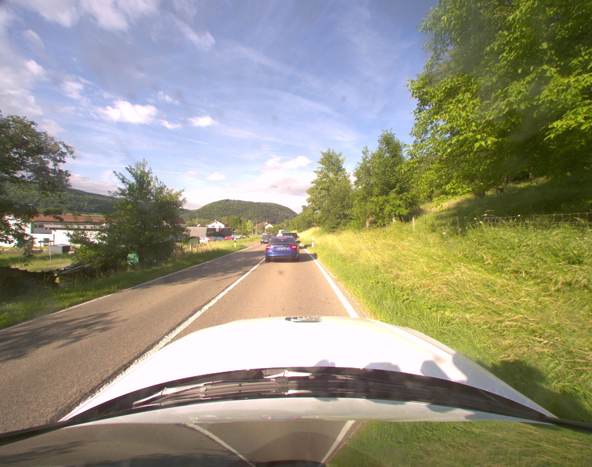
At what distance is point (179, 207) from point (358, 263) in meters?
9.53

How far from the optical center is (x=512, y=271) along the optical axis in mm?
4756

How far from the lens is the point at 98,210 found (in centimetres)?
980

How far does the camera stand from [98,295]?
5.66 metres

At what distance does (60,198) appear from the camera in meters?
9.12

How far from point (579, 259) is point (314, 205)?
31473 millimetres

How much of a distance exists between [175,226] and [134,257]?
8.14ft

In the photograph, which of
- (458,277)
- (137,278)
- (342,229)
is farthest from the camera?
(342,229)

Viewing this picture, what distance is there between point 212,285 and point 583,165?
13.3 metres

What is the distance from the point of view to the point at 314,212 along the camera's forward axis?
130 ft

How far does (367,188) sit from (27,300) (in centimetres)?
1747

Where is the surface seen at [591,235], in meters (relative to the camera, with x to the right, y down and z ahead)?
(5.55, 0.07, 4.22)

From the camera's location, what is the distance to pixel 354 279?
266 inches

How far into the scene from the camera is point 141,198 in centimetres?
1093

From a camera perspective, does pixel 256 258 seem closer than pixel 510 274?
No

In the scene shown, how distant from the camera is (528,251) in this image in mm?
5419

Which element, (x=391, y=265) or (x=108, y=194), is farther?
(x=108, y=194)

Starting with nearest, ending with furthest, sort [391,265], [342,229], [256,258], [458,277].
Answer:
[458,277]
[391,265]
[256,258]
[342,229]

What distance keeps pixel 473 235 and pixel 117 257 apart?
13.9 m

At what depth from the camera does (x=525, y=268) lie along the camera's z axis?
4183 mm

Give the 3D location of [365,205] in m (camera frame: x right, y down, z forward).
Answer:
(5.00, -2.04, 17.02)

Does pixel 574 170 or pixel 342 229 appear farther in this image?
pixel 342 229

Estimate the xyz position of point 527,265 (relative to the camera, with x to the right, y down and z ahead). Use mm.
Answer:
(4697, 674, 4568)
